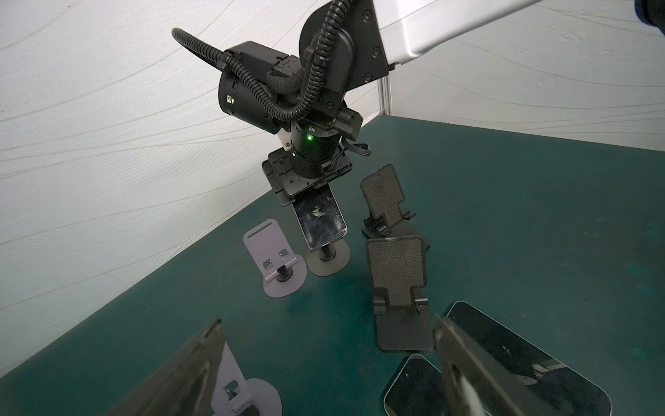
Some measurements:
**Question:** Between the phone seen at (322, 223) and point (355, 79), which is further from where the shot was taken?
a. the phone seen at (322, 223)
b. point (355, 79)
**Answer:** a

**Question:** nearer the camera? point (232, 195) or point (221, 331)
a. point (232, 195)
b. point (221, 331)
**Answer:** b

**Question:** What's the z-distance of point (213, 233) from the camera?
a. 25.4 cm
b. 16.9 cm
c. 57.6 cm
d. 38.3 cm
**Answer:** c

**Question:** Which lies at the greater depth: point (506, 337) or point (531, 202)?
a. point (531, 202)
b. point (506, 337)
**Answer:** a

